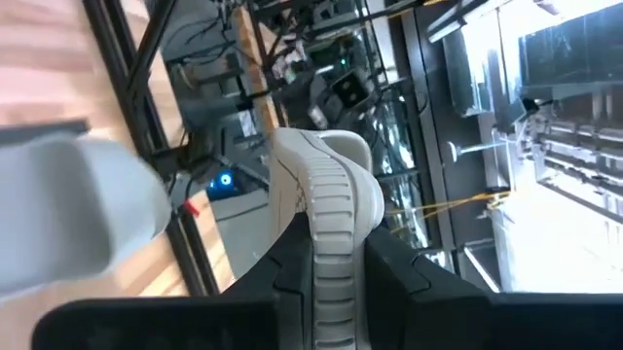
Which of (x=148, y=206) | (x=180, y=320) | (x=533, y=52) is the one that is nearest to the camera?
(x=180, y=320)

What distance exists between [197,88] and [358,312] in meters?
2.561

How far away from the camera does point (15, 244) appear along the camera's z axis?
190 mm

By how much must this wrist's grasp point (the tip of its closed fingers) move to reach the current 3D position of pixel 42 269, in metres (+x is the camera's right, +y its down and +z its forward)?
(-0.181, 0.043, 0.090)

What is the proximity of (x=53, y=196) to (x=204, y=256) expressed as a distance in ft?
1.596

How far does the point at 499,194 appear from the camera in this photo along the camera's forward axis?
4286 millimetres

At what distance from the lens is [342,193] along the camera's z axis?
95mm

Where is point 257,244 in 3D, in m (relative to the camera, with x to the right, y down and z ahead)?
(-0.544, 0.741, 3.265)

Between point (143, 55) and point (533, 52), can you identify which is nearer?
point (143, 55)

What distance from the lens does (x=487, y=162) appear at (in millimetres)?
4510

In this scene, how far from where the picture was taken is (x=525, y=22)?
3039 millimetres

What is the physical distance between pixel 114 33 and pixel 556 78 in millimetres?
2852

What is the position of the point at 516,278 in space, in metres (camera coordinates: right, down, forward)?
(2.727, 1.402, 4.146)

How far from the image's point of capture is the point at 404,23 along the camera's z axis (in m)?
4.371

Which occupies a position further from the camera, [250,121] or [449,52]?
[449,52]

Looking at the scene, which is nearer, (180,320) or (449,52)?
(180,320)

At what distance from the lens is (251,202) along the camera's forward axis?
11.049ft

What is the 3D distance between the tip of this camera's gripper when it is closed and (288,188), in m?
0.028

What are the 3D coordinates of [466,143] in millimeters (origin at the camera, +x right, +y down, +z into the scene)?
(2254, -422, 4540)

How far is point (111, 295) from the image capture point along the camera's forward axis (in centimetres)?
44.3

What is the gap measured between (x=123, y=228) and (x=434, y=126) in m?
4.841

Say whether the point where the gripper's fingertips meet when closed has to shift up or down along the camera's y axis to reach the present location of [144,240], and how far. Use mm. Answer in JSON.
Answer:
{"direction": "down", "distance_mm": 38}

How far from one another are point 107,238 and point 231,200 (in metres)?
2.740

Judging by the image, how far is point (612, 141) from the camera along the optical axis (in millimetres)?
2536

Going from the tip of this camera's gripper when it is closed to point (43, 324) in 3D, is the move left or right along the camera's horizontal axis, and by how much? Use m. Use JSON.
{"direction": "left", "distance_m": 0.041}

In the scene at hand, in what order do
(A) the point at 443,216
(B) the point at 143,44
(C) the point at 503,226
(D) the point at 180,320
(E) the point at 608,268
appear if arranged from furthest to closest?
(A) the point at 443,216 > (C) the point at 503,226 > (E) the point at 608,268 > (B) the point at 143,44 > (D) the point at 180,320

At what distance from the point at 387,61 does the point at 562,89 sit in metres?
2.488
